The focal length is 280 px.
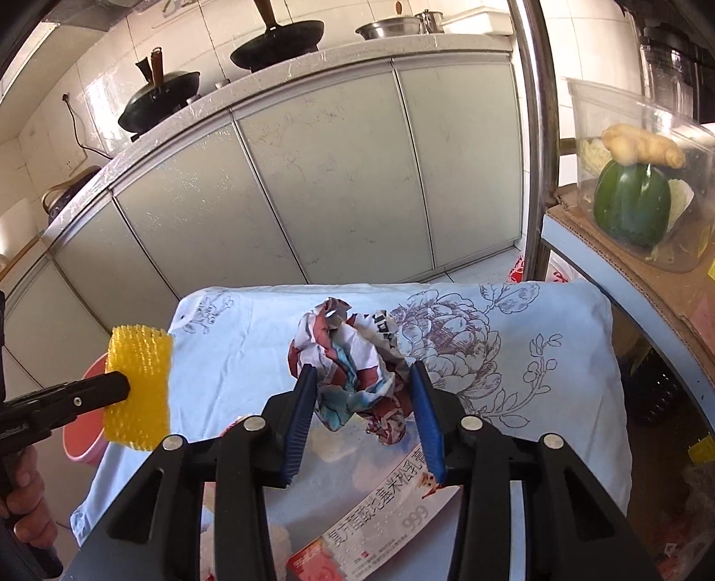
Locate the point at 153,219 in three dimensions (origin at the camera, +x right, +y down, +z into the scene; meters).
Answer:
(-0.543, -0.192, 0.594)

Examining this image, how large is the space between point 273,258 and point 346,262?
213 millimetres

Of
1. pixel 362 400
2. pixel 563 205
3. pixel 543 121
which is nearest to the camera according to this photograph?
pixel 362 400

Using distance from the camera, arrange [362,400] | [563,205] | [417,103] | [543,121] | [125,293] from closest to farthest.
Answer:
[362,400], [543,121], [563,205], [417,103], [125,293]

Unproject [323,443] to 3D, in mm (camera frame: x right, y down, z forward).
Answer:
(-26, 116, 193)

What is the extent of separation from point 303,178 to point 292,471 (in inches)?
26.75

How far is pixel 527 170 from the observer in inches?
29.12

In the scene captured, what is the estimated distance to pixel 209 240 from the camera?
0.681 metres

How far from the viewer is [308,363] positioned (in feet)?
0.402

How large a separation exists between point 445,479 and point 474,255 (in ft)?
3.179

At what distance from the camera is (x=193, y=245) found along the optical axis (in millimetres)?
673

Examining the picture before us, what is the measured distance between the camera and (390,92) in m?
0.562

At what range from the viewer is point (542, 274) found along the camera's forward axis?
0.349m

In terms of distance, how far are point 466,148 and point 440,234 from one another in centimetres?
28.0

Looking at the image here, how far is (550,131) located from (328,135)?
0.510 metres

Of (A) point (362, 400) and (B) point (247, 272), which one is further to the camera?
(B) point (247, 272)

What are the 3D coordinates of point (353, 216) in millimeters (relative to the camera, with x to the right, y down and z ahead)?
(-10, -199, 748)

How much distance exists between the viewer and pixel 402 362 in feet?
0.388

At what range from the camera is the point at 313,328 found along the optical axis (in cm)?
12.4

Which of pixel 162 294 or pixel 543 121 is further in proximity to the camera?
pixel 162 294

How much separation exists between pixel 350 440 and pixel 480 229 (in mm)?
859

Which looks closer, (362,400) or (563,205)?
(362,400)

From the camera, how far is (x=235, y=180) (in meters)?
0.609
